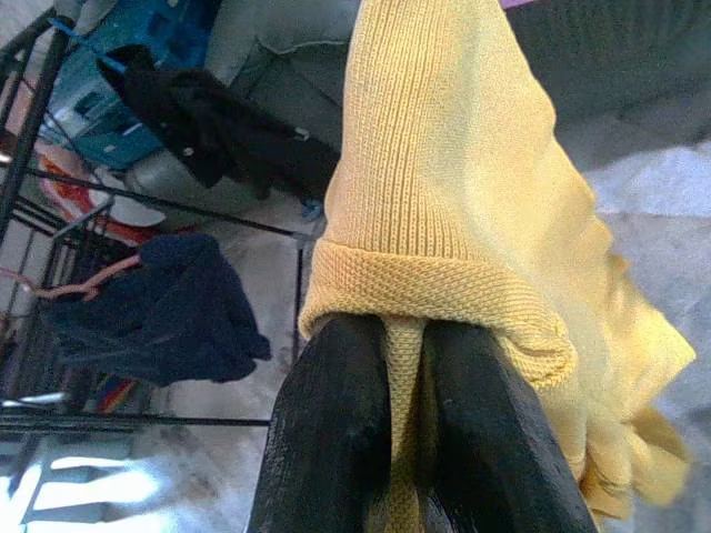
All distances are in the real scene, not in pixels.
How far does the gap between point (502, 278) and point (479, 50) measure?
6.9cm

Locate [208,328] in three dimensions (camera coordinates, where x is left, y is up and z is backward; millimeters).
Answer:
(215, -89, -643)

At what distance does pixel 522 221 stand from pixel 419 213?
0.246ft

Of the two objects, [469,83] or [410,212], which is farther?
[469,83]

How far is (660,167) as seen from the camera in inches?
34.14

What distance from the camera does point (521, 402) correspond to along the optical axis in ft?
0.204

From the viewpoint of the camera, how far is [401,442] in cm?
7.4

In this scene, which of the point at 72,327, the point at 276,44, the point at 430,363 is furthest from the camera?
the point at 276,44

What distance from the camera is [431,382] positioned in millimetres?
68

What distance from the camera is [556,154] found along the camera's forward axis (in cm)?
16.3

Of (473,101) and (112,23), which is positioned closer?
(473,101)

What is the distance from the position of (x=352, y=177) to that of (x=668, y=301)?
35.13 inches

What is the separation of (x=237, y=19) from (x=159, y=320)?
65.1 centimetres

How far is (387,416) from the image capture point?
0.064 metres

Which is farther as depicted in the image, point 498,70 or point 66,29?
point 66,29

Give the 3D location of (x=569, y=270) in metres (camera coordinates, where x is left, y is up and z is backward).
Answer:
(-0.084, -0.002, -0.179)

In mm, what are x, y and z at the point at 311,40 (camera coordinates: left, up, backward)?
(85, 407, -805)

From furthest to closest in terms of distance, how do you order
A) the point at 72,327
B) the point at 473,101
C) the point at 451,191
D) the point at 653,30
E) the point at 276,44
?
the point at 276,44 → the point at 653,30 → the point at 72,327 → the point at 473,101 → the point at 451,191

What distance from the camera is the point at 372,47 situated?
0.334ft

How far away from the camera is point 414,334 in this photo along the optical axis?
2.93 inches

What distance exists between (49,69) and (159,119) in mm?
149

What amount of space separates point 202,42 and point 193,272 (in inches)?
26.47

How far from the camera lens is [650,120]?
0.900 meters
